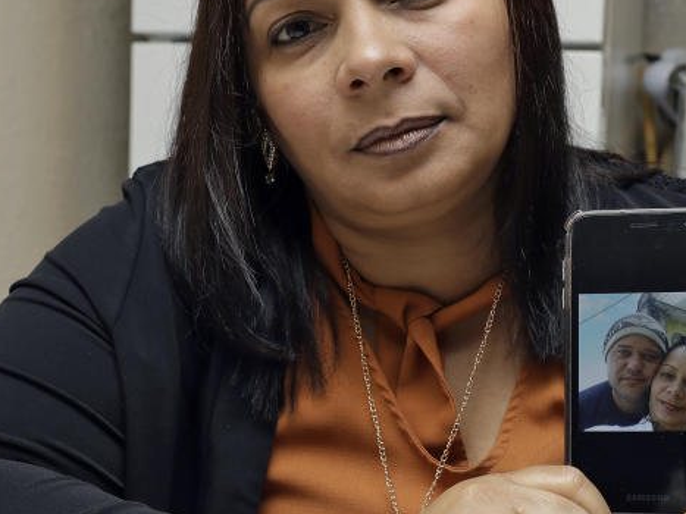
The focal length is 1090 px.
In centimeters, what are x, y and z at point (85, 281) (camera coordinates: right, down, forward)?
(-18, 2, 80)

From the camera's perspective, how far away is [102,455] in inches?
30.0

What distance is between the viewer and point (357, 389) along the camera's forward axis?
0.83m

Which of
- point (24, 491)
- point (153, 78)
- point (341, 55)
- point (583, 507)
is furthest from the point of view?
point (153, 78)

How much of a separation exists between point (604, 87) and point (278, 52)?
93 cm

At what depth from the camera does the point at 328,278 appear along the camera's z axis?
89 cm

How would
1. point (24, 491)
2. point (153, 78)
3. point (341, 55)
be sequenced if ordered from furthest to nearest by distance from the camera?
point (153, 78)
point (341, 55)
point (24, 491)

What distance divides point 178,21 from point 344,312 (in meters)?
1.04

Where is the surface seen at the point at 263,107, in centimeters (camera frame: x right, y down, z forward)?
(-6, -12, 87)

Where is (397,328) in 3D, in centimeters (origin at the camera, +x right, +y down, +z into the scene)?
(4, 6, 86)

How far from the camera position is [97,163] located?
1907 mm

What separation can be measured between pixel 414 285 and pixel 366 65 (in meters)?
0.21

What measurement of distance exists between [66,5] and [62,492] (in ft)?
4.24

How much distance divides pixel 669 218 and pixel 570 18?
1.07m

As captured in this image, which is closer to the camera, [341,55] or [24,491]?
[24,491]

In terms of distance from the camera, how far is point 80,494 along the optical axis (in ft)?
2.05

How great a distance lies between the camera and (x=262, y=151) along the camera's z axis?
0.89m

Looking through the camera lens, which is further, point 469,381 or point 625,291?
point 469,381

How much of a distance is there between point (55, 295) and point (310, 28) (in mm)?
266

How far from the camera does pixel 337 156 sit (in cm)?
77

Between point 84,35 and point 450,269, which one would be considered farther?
point 84,35

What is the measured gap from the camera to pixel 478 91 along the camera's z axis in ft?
2.52

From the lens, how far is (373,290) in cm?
87
